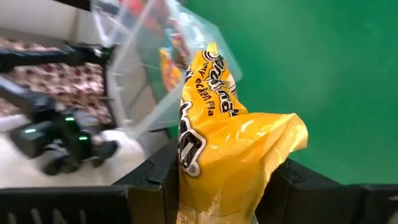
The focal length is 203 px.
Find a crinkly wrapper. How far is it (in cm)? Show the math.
Position in the image: (217, 143)
Endpoints: (178, 133), (307, 136)
Span in the image = √((307 − 178)² + (136 − 133)²) = 129 px
Physical span ≈ 4.8 cm
Depth = focal length × physical span ÷ span in the image = 203 × 4.8 ÷ 129 = 7.6 cm
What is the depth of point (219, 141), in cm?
7.1
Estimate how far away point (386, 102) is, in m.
0.246
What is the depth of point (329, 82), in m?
0.289
